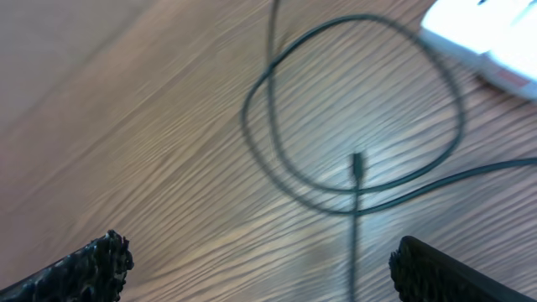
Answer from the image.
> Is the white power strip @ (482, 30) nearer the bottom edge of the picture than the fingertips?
no
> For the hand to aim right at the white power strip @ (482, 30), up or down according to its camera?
up
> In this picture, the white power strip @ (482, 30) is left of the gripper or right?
right
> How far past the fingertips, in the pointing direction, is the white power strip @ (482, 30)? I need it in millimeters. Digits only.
156
